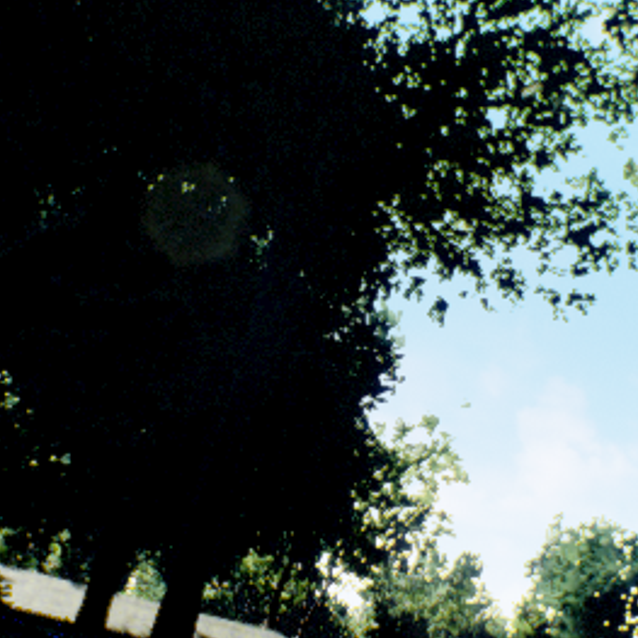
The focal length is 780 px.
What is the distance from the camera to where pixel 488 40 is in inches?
568

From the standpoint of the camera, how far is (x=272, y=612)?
57.5 meters

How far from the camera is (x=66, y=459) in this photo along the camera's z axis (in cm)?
4619

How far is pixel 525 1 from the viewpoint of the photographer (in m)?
15.9
